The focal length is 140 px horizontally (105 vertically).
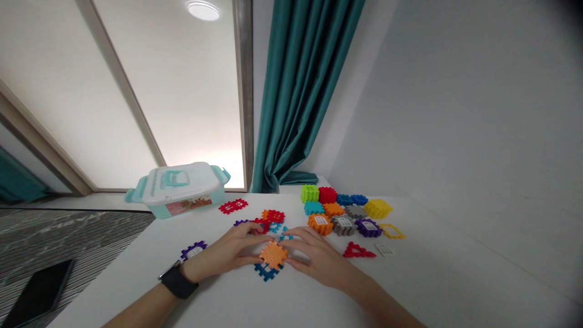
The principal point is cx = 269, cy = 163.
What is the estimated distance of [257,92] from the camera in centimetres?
86.8

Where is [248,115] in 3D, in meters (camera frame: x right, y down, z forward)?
(-0.138, -0.424, 0.939)

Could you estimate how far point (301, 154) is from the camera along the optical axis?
1002 mm

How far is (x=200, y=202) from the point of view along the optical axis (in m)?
0.45

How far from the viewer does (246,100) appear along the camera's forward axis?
88.6 centimetres

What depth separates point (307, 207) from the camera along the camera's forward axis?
0.46m

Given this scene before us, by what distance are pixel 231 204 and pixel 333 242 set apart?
33.4 cm

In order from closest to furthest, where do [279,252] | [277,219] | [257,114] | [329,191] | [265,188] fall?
[279,252] < [277,219] < [329,191] < [257,114] < [265,188]

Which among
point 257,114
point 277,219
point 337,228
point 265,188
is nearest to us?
point 337,228

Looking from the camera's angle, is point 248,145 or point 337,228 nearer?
point 337,228

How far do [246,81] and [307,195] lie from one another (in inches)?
34.73

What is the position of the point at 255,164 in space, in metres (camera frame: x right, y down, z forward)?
(-0.096, 0.010, 1.014)

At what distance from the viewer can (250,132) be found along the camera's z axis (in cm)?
101.6

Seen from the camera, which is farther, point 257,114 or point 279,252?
point 257,114

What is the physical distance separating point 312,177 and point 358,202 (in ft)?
1.93

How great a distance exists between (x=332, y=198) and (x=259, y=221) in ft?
0.86

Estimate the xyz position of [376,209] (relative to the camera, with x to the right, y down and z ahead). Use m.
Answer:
(0.336, 0.191, 0.445)

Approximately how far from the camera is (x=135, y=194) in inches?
14.42

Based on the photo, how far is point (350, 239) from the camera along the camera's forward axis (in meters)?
0.38

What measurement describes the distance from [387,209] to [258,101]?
945mm

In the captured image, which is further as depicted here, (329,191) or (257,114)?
(257,114)

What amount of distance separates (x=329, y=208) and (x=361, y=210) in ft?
0.35

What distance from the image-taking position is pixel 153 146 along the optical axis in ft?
3.73
